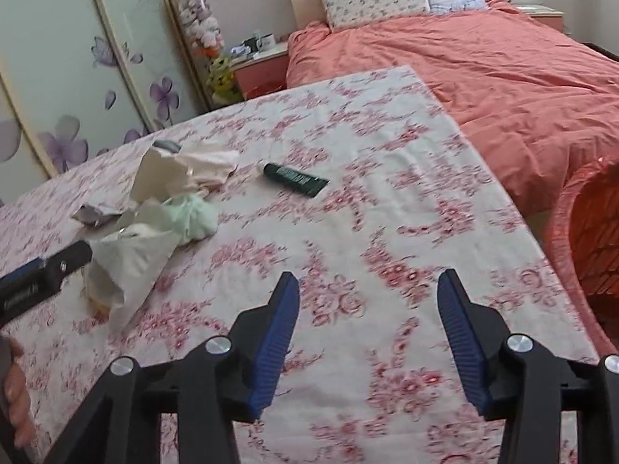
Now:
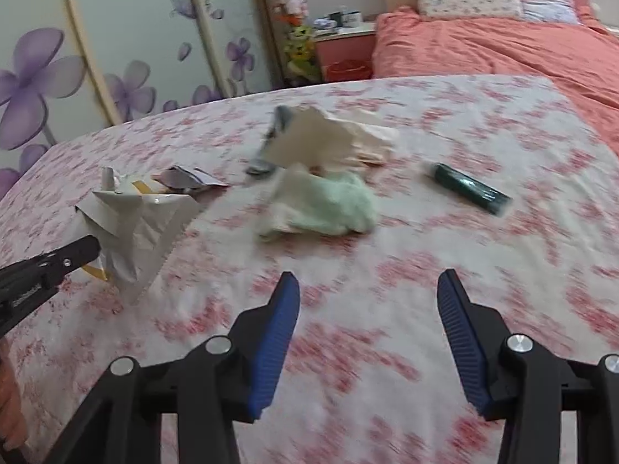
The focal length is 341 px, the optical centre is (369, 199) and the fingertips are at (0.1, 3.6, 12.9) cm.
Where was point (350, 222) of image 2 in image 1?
[192, 232]
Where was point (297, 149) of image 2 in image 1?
[149, 185]
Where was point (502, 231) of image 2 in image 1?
[314, 210]
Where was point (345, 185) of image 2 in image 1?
[185, 206]
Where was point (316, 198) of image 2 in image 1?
[165, 220]
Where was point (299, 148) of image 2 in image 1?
[150, 184]
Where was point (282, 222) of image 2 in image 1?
[139, 242]
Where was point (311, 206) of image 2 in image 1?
[164, 226]
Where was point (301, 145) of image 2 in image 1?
[151, 181]
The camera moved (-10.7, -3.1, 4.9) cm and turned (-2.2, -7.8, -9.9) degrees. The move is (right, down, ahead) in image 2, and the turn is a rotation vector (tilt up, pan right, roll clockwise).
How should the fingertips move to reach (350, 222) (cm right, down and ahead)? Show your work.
In image 1: (192, 232)
Lens distortion: too large to triangulate
Estimated depth ~ 25.1 cm
Right of the camera = (x - centre x) * depth / focal length = (350 - 369) * 25.1 / 341 = -1.4 cm
Down from the camera = (y - centre y) * depth / focal length = (222 - 199) * 25.1 / 341 = 1.7 cm
From the fingertips = (right, down, depth) - fingertips = (-1.4, 1.7, 25.1) - (0.1, 3.6, 12.9) = (-1.5, -1.9, 12.2) cm
Would closing now pinch that exact spot? no
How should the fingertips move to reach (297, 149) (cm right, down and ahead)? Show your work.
In image 1: (149, 185)
Lens distortion: too large to triangulate
Estimated depth ~ 26.9 cm
Right of the camera ~ -5.8 cm
Down from the camera ~ -4.1 cm
From the fingertips = (right, down, depth) - fingertips = (-5.8, -4.1, 26.9) - (0.1, 3.6, 12.9) = (-5.9, -7.7, 14.0) cm
Would closing now pinch that exact spot? no
